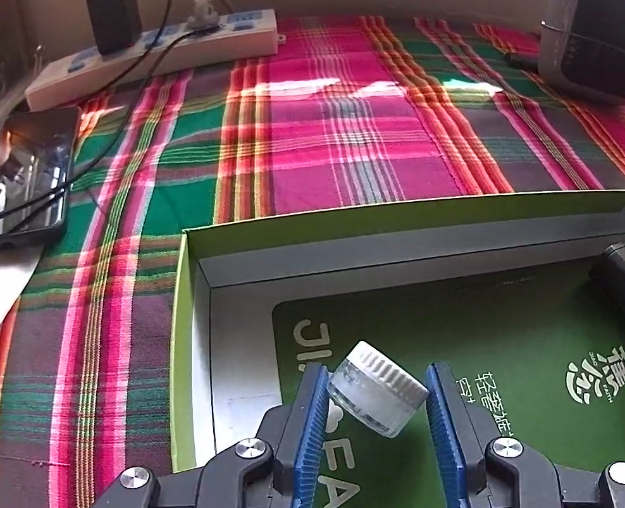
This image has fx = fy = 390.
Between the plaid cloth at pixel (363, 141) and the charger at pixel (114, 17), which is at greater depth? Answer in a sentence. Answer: The charger lies farther out.
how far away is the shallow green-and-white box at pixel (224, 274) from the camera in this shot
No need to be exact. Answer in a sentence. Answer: Its depth is about 0.15 metres.
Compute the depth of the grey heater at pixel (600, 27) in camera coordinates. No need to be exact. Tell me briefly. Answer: About 0.22 metres.
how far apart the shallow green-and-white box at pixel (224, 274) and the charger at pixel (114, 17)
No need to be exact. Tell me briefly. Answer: roughly 0.29 metres
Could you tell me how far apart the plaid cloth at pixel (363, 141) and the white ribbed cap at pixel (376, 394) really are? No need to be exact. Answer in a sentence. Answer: It's about 0.16 metres.
